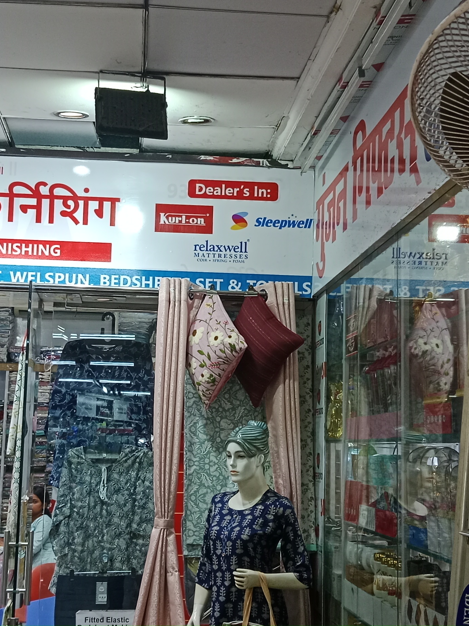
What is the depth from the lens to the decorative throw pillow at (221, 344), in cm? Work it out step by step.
Edge pixels: (216, 294), (204, 406)
Real size across the line of sight: about 50.8 cm
Size in pixels = sqrt((216 - 204)^2 + (406 - 294)^2) = 113 px
Focal length: about 910 px
Depth = focal length * real size / size in pixels = 910 * 50.8 / 113 = 409.1 cm
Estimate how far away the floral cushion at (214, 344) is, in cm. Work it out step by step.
Edge pixels: (216, 294), (204, 407)
Real size across the line of sight: about 50.9 cm
Size in pixels = sqrt((216 - 204)^2 + (407 - 294)^2) = 114 px
Depth = focal length * real size / size in pixels = 910 * 50.9 / 114 = 406.3 cm
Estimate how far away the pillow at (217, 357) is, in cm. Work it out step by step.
Edge pixels: (216, 294), (204, 407)
Real size across the line of sight: about 50.9 cm
Size in pixels = sqrt((216 - 204)^2 + (407 - 294)^2) = 114 px
Depth = focal length * real size / size in pixels = 910 * 50.9 / 114 = 406.3 cm
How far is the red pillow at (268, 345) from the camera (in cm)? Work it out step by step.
Edge pixels: (302, 337), (253, 406)
Real size across the line of sight: about 38.5 cm
Size in pixels = sqrt((302 - 253)^2 + (406 - 337)^2) = 85 px
Depth = focal length * real size / size in pixels = 910 * 38.5 / 85 = 412.2 cm
